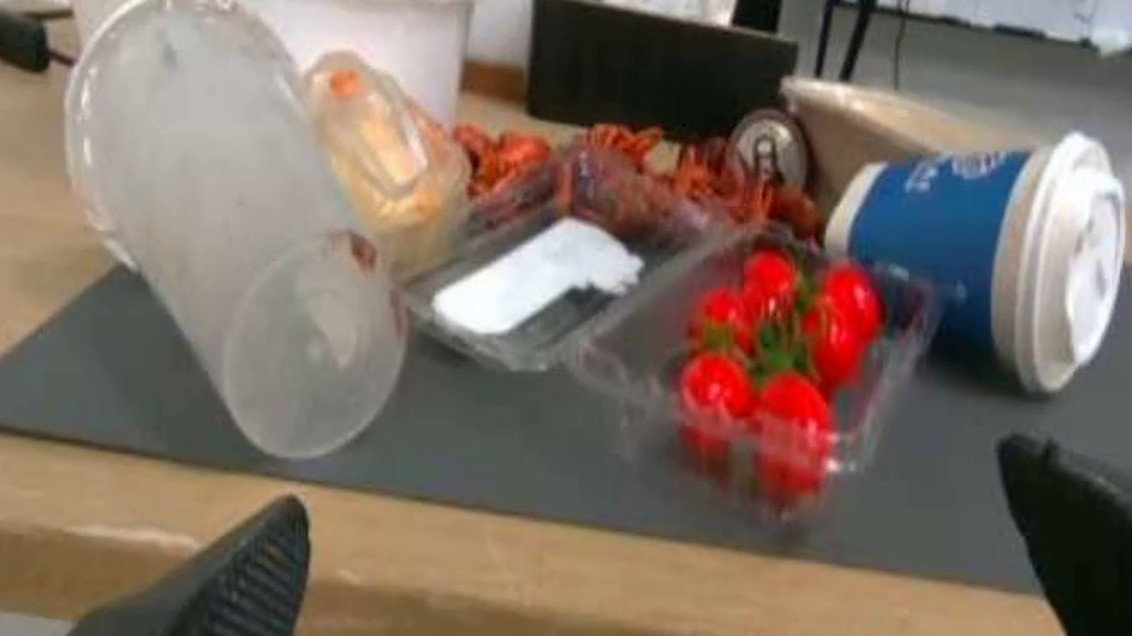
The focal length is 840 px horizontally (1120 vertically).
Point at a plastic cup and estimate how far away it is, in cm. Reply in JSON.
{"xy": [203, 177], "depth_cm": 24.2}
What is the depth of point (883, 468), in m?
0.301
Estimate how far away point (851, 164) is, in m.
0.487
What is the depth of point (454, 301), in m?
0.324
